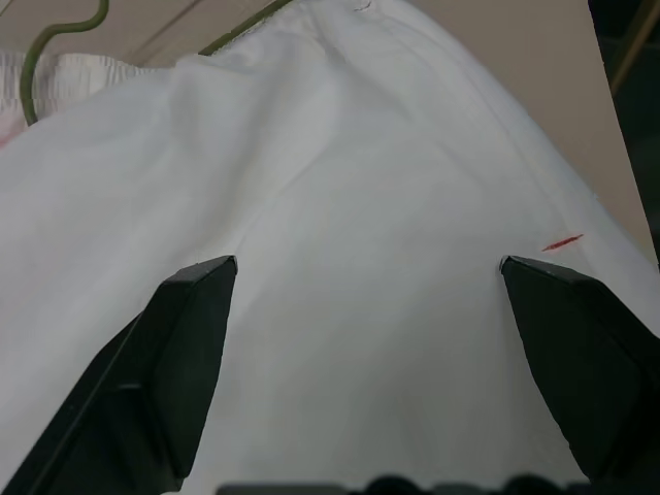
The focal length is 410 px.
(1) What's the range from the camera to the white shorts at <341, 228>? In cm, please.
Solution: Estimated at 12.5 cm.
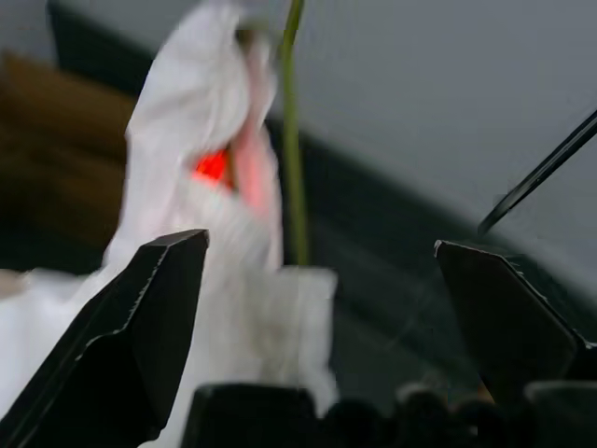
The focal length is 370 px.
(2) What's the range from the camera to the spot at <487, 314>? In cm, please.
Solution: Estimated at 8.0 cm.
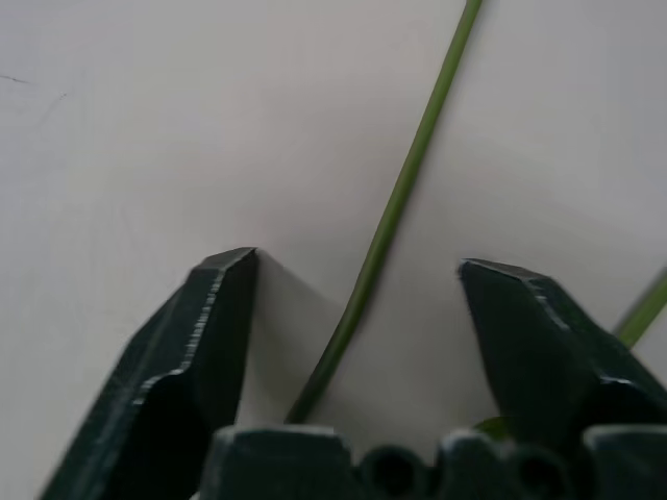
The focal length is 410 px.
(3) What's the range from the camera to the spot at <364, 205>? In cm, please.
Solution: Estimated at 10.2 cm.
